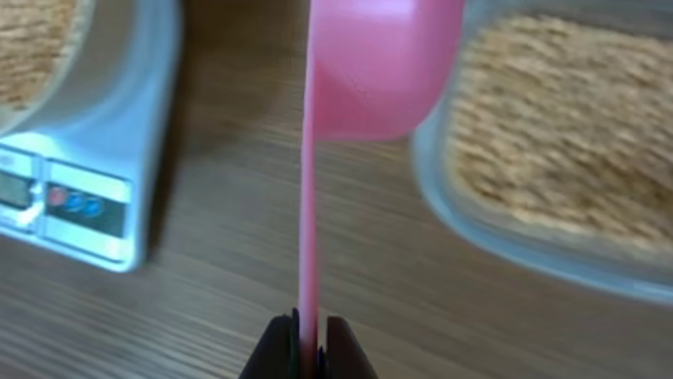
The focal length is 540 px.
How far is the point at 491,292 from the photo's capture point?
0.959ft

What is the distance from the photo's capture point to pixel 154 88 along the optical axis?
31.2cm

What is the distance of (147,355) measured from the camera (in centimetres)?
34.9

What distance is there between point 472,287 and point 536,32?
13.5cm

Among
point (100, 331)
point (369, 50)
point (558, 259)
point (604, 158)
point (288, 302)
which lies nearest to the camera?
point (369, 50)

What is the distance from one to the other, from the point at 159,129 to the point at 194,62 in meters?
0.048

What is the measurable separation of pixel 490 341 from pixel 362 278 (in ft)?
0.244

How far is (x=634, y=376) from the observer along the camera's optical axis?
278 millimetres

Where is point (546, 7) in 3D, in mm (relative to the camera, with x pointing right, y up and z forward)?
(89, 77, 225)

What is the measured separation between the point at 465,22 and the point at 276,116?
0.439 feet

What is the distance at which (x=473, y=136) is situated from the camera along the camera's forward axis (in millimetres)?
246

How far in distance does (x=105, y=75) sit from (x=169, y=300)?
0.148 metres

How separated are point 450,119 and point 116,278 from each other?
24.4 centimetres

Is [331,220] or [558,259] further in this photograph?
[331,220]

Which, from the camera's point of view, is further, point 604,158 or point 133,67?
point 133,67

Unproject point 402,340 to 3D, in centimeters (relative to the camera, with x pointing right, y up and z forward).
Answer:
(3.6, -8.3, 30.6)

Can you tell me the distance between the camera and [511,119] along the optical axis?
0.246 meters

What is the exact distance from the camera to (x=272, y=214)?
32.1cm

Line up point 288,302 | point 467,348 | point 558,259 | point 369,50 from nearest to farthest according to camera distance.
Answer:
point 369,50 < point 558,259 < point 467,348 < point 288,302

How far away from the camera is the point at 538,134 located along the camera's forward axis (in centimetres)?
24.5

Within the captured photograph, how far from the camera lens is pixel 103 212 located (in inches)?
12.98

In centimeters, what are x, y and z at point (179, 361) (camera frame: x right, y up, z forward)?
(-10.0, -10.8, 34.3)

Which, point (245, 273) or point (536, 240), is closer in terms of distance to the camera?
point (536, 240)
